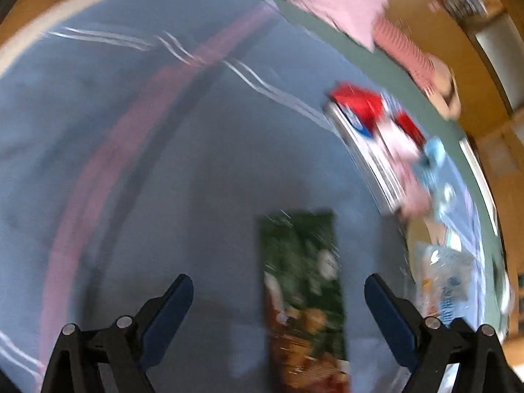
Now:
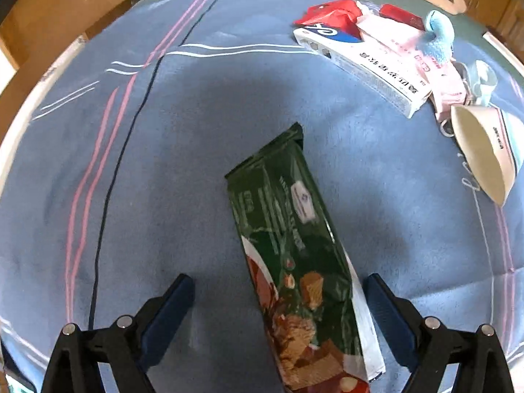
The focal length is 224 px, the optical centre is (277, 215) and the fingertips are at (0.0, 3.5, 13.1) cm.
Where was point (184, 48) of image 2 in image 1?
[237, 66]
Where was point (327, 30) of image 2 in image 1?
[352, 114]
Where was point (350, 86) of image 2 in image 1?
[351, 173]
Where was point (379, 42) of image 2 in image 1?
[384, 144]
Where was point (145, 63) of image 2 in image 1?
[198, 57]
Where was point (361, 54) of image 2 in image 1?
[369, 151]
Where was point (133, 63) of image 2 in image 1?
[185, 47]
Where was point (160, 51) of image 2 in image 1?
[214, 53]
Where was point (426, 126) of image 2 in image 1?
[390, 223]
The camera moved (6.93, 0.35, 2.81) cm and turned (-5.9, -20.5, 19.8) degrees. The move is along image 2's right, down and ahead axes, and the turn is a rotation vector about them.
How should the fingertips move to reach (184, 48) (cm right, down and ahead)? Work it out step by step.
In image 1: (237, 66)
Lens distortion: too large to triangulate
Estimated depth ≈ 17.3 cm
Right of the camera ≈ -9.9 cm
Down from the camera ≈ -17.6 cm
Offset = (right, down, depth) - fingertips = (-9.9, -17.6, 17.3) - (0.0, 3.5, 13.1) = (-9.9, -21.1, 4.2) cm
Is that point where the fingertips would close? no
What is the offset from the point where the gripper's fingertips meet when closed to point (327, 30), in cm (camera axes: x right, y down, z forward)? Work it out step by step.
In image 1: (352, 114)
Lens distortion: too large to triangulate
Estimated depth ≈ 15.2 cm
Right of the camera ≈ 4.7 cm
Down from the camera ≈ -17.3 cm
Offset = (right, down, depth) - fingertips = (4.7, -17.3, 15.2) - (0.0, 3.5, 13.1) = (4.7, -20.8, 2.1) cm
Is that point where the fingertips would close? no
